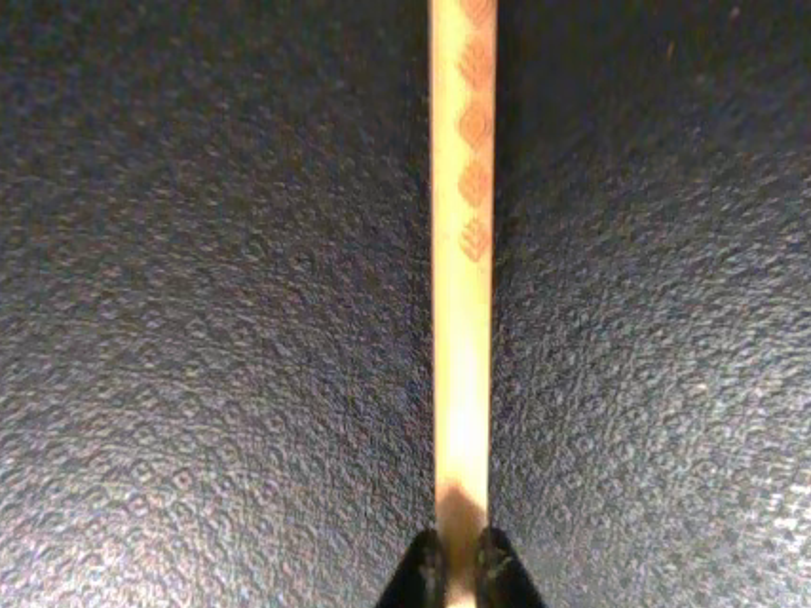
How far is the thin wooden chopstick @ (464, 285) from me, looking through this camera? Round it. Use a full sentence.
Seen from the camera, the thin wooden chopstick @ (464, 285) lies at a depth of 3 inches.
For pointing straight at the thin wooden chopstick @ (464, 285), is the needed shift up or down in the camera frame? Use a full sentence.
Per the wrist feed, pointing the jaws at the thin wooden chopstick @ (464, 285) needs a move up.
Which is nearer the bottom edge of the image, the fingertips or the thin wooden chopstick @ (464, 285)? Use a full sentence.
The fingertips are closer to the bottom edge than the thin wooden chopstick @ (464, 285).
